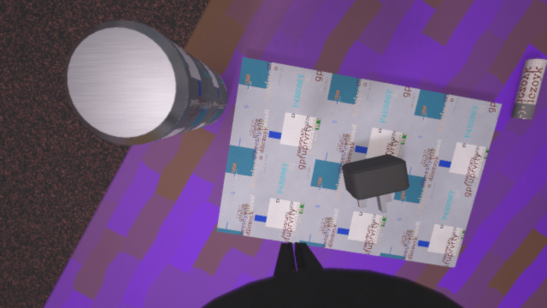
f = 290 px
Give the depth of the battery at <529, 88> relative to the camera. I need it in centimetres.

Depth: 24.6 cm.

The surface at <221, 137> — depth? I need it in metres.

Looks like 0.259 m.

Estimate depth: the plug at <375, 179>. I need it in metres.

The camera is 0.219 m from the plug at <375, 179>.

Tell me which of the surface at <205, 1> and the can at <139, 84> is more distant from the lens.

The surface at <205, 1> is more distant.

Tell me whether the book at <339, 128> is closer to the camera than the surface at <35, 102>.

yes

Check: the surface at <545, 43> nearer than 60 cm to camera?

yes

